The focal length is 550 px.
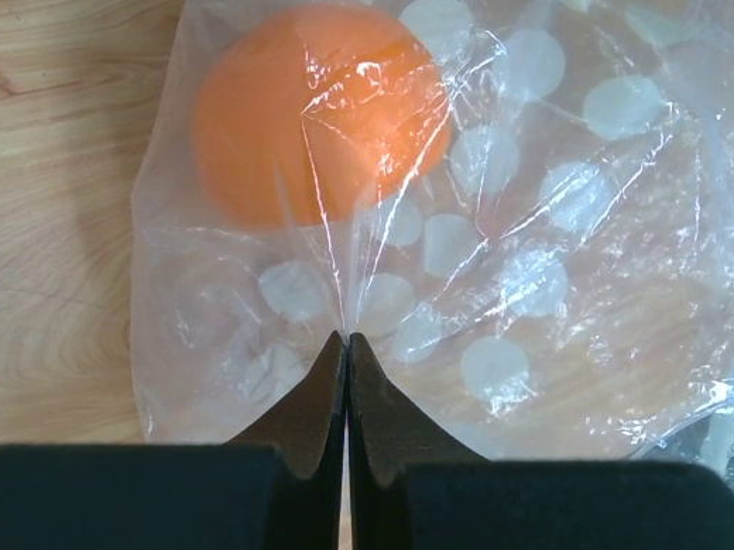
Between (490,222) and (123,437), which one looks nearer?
(123,437)

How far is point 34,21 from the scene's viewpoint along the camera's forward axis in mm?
171

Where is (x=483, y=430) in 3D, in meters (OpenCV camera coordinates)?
(0.056, 0.075, 0.267)

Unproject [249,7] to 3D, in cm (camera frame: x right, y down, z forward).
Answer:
(-4.1, -9.2, 18.6)

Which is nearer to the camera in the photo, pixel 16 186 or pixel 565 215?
pixel 16 186

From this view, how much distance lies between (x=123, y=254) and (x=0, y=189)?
43mm

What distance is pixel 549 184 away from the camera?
26.5 centimetres

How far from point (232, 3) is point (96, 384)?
0.473 ft

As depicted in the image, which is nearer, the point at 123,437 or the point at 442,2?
the point at 123,437

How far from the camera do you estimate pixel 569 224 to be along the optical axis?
0.274 metres

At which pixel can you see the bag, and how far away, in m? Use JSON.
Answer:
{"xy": [539, 253], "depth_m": 0.269}

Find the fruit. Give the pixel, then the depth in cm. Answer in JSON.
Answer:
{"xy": [314, 112], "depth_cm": 13.1}

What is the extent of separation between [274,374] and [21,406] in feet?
0.290

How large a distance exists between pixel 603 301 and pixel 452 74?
147 millimetres

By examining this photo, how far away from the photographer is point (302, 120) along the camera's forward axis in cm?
13.1

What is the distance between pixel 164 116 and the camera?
0.191 metres

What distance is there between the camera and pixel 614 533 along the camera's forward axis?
3.0 centimetres

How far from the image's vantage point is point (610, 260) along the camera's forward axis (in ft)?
0.956

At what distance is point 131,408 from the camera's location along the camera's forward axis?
204 mm
